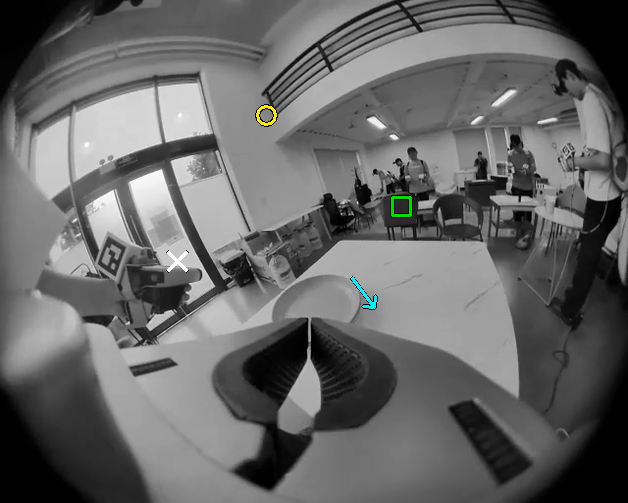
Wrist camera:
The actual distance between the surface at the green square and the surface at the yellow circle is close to 3.3m.
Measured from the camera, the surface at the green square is 1.5m away.
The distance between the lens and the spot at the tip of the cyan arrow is 0.4m.
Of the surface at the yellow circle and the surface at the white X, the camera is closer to the surface at the white X.
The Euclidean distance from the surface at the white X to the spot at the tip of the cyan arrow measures 2.8m.
